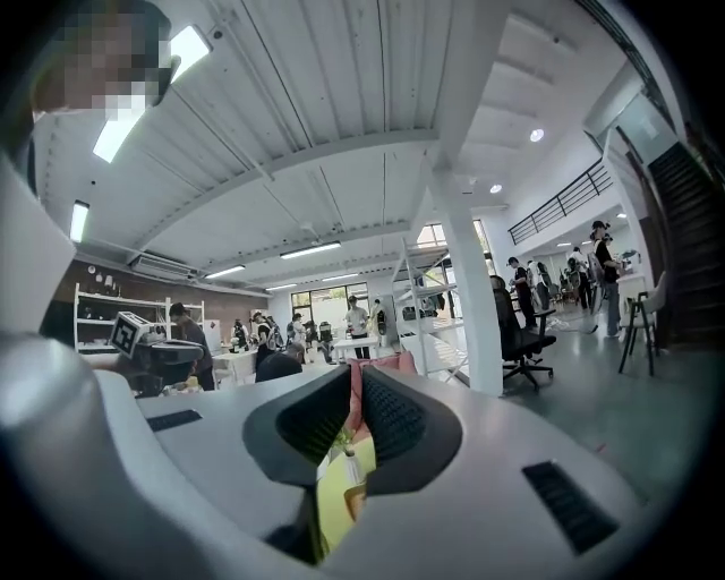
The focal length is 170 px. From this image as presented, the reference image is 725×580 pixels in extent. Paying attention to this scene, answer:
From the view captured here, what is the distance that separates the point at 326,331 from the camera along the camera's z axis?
16.238 feet

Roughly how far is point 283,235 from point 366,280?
9.432ft

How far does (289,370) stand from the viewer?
1.30 metres

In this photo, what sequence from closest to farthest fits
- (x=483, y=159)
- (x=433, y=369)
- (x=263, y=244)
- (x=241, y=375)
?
(x=433, y=369) < (x=241, y=375) < (x=263, y=244) < (x=483, y=159)

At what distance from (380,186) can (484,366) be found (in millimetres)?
2436

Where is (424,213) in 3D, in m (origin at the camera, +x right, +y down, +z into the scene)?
(1.043, -1.119, 2.496)

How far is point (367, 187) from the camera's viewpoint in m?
2.17

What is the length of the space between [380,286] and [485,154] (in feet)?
17.37

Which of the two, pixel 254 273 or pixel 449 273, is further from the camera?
pixel 449 273

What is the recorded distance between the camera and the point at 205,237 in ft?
8.10

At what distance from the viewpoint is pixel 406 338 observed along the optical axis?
11.125ft

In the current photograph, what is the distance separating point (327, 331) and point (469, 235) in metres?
4.45

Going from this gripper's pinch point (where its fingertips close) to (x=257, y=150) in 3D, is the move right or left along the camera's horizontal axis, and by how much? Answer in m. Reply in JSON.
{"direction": "left", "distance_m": 0.998}

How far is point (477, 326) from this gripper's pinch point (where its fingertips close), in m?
1.63

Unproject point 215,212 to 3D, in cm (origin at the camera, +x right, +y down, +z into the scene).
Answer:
(-211.0, -106.2, 198.4)

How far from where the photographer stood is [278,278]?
4.71m

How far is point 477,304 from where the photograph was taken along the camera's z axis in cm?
132.9

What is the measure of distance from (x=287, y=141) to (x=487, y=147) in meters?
5.56

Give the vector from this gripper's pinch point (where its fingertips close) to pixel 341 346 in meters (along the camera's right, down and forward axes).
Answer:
(-0.306, 1.097, 2.941)

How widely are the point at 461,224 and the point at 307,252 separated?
8.366 feet

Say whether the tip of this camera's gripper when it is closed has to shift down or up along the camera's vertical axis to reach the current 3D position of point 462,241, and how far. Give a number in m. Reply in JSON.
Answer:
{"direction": "up", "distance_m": 0.448}

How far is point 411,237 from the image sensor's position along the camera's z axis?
3.42m

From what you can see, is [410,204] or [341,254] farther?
[341,254]

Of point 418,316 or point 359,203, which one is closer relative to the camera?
point 418,316

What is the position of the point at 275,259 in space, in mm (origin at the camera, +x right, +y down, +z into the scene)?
(-2015, -589, 3916)

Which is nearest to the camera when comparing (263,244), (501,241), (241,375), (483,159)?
(241,375)

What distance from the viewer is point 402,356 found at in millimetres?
1555
